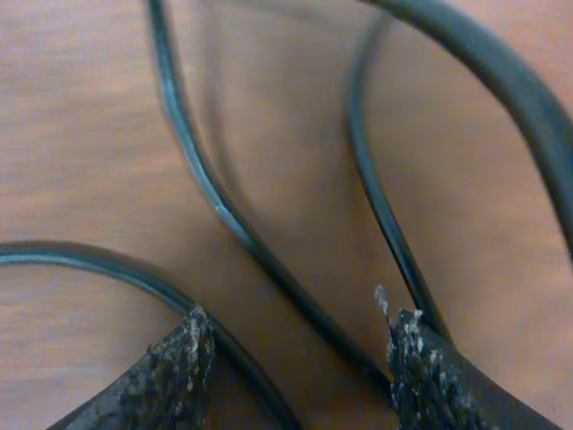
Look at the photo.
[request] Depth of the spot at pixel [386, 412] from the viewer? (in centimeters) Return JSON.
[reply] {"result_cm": 9.9}
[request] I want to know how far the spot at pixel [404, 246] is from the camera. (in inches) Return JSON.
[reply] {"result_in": 4.3}
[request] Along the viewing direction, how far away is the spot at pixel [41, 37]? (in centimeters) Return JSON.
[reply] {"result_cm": 12.5}
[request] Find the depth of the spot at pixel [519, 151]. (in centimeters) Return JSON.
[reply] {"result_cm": 12.5}
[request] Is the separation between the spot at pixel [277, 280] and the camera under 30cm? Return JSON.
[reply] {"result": true}
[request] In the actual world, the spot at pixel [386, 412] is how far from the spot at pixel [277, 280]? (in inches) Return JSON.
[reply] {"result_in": 1.7}
